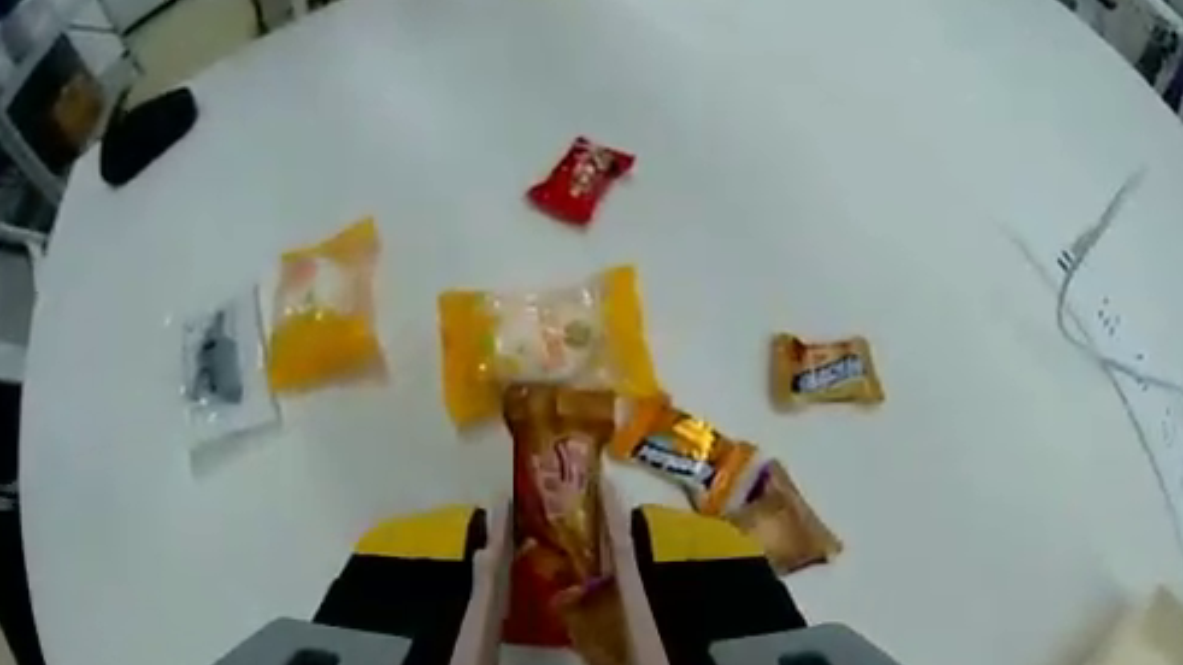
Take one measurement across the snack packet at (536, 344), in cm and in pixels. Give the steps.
Actual size ≈ 6.8 cm
Edge pixels: (445, 360), (642, 326)
Size in pixels = sqrt((642 - 445)^2 + (360 - 326)^2) = 200 px
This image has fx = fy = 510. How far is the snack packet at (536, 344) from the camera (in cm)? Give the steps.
Depth = focal length * actual size / size in pixels = 510 * 6.8 / 200 = 17.3 cm
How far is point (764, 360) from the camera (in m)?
0.172
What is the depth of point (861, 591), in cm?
12.2
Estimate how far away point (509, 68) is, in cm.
28.2
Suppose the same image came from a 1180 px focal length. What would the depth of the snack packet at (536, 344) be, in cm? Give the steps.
Depth = focal length * actual size / size in pixels = 1180 * 6.8 / 200 = 40.1 cm
